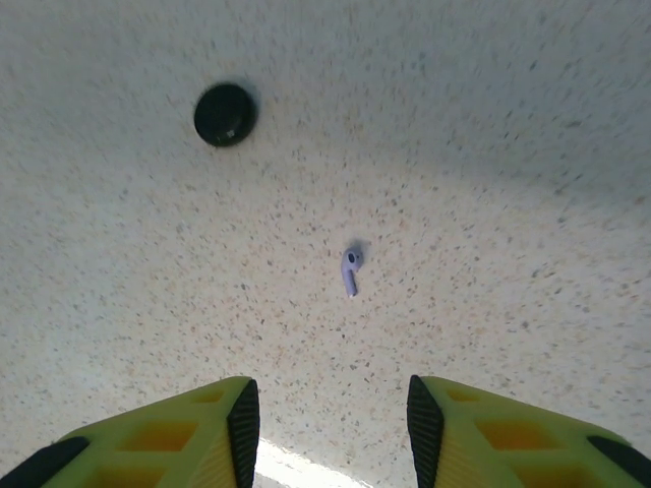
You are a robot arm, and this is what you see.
If you push the black disc toward the centre of the photo, on which side of it are you, left or right?
=> left
Where would you grab the black disc, its right or left side, to pull it out toward the nearest side edge of the image?
=> left
